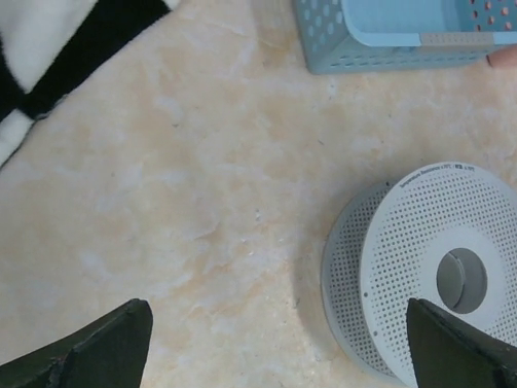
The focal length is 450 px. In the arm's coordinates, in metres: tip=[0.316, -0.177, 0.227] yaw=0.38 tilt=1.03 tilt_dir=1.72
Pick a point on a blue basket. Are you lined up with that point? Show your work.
Blue basket: pixel (363, 35)
Where the gripper would land if it went straight down: (180, 302)
Gap right in the picture ~ 0.113 m
Gap up in the picture ~ 0.196 m
Picture right, in the arm's axes = (cos(yaw), sin(yaw)) = (cos(0.38), sin(0.38)) = (0.929, 0.371)
Picture up, in the arm's axes = (-sin(yaw), cos(yaw)) = (-0.371, 0.929)
Move = gap right * picture right + gap up * picture up = 0.113 * (0.929, 0.371) + 0.196 * (-0.371, 0.929) = (0.032, 0.224) m
New position = tip + move = (0.316, -0.177) + (0.032, 0.224) = (0.348, 0.047) m
Distance to move = sqrt(0.032**2 + 0.224**2) = 0.226 m
Lined up (within 0.02 m)? 0.226 >= 0.02, so no
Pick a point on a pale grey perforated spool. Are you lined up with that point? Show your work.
Pale grey perforated spool: pixel (342, 252)
Where the gripper would land if it went straight down: (180, 302)
Gap right in the picture ~ 0.142 m
Gap up in the picture ~ 0.046 m
Picture right, in the arm's axes = (cos(yaw), sin(yaw)) = (cos(0.38), sin(0.38)) = (0.929, 0.371)
Picture up, in the arm's axes = (-sin(yaw), cos(yaw)) = (-0.371, 0.929)
Move = gap right * picture right + gap up * picture up = 0.142 * (0.929, 0.371) + 0.046 * (-0.371, 0.929) = (0.115, 0.095) m
New position = tip + move = (0.316, -0.177) + (0.115, 0.095) = (0.431, -0.082) m
Distance to move = sqrt(0.115**2 + 0.095**2) = 0.149 m
Lined up (within 0.02 m)? 0.149 >= 0.02, so no
